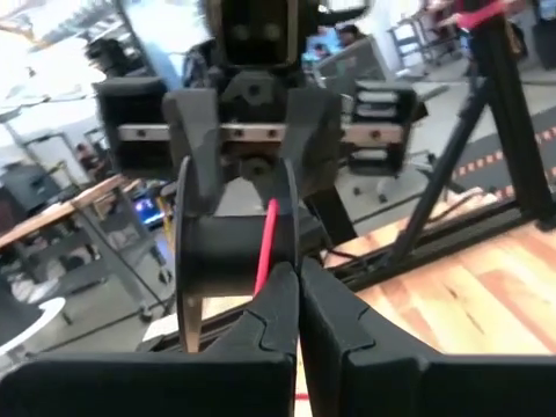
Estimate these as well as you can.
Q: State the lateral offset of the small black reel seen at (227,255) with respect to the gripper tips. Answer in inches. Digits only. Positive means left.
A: 0.9
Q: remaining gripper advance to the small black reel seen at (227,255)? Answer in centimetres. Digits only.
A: 1.2
